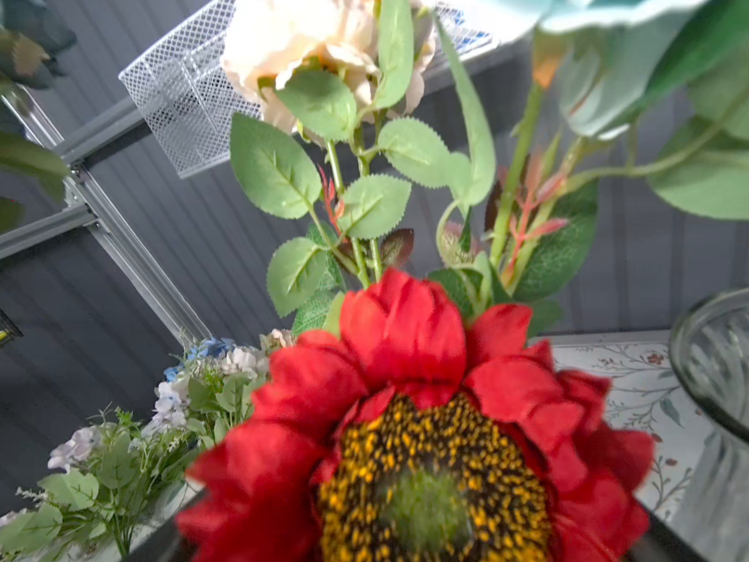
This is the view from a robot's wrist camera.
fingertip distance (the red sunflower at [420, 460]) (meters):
0.030
